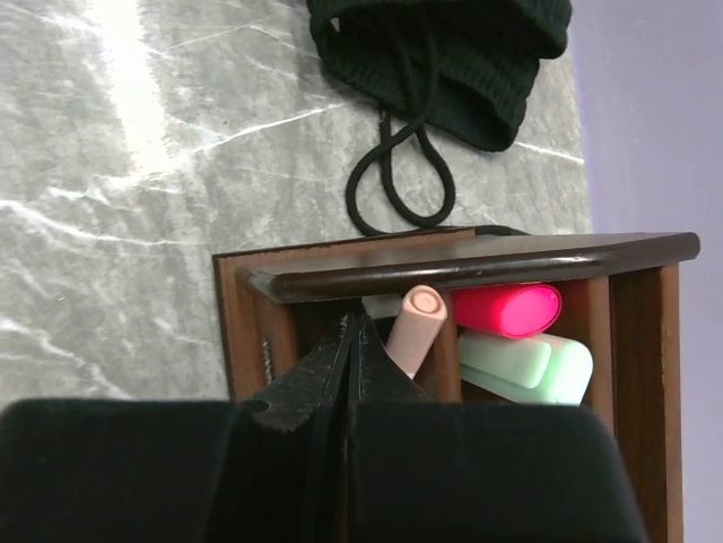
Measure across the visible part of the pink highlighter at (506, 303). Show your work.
Physical span: about 1.6 cm
Opposite edges: (506, 285), (508, 337)
Apparent span = sqrt((508 - 506)^2 + (337 - 285)^2) = 52 px
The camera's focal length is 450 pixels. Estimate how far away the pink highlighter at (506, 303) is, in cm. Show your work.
Depth = focal length * physical span / apparent span = 450 * 1.6 / 52 = 13.8 cm
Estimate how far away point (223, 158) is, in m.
0.211
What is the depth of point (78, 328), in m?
0.188
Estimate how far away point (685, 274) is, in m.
0.280
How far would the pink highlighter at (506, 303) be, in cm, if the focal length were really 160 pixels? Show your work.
Depth = focal length * physical span / apparent span = 160 * 1.6 / 52 = 4.9 cm
